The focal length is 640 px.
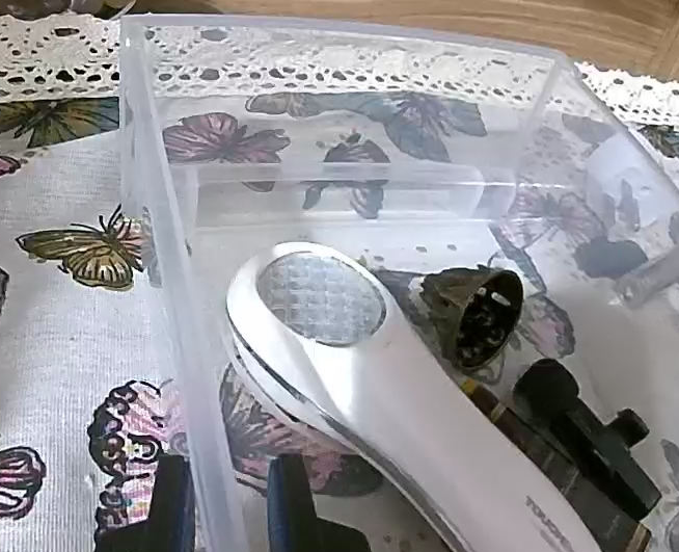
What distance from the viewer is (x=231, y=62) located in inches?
7.38

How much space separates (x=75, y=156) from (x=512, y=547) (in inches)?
7.73

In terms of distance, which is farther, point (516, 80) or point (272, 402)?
point (516, 80)

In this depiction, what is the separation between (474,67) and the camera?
214 mm

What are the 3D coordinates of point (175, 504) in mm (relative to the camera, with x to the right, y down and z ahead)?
(-25, 36, 94)

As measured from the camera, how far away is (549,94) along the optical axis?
0.229 m

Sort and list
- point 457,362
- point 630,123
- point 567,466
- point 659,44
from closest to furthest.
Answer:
point 567,466 → point 457,362 → point 630,123 → point 659,44

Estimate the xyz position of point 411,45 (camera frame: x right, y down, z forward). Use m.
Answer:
(0.026, -0.076, 0.201)

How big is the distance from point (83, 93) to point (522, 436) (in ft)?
0.661

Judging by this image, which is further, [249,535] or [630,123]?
[630,123]

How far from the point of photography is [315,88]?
0.204 m

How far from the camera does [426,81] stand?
0.705 feet

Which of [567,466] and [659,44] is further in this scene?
[659,44]

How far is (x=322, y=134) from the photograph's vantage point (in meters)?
0.222

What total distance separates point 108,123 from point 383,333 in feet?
0.484

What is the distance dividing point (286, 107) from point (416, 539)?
13.9 centimetres

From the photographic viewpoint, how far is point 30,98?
221 mm

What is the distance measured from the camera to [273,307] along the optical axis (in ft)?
0.512

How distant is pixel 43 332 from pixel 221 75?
3.76 inches

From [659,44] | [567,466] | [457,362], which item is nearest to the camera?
[567,466]

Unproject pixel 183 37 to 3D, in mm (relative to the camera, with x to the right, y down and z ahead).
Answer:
(-44, -71, 176)

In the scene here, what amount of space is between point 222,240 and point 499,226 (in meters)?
0.116

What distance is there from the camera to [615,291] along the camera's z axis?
0.780 feet
